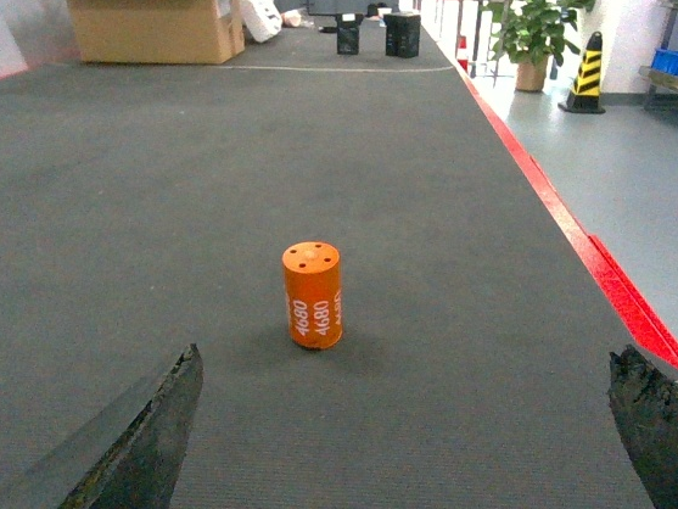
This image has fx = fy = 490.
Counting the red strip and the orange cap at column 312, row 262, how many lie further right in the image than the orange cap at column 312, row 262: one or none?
one
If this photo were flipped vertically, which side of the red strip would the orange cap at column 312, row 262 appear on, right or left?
left
